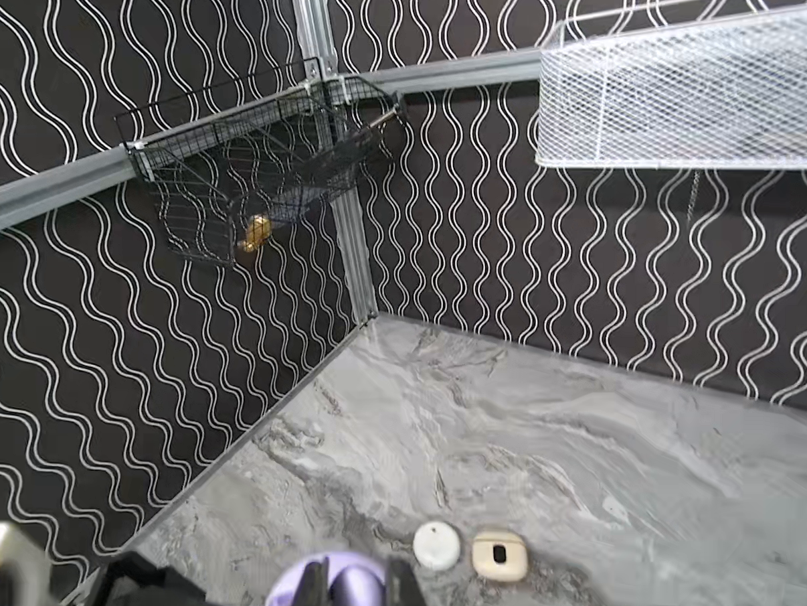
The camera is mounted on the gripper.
Operator: Is the gripper opening of 20 mm too narrow to fit around the round white case near [437, 544]? (Y/N)
Robot: Y
Operator: What 3D move in camera directions (left/right, up/down, forward/back) takes the beige case near [497, 554] to the position of the round white case near [437, 544]? I need it in millimetres.
Robot: 58 mm left, 2 mm up, 16 mm forward
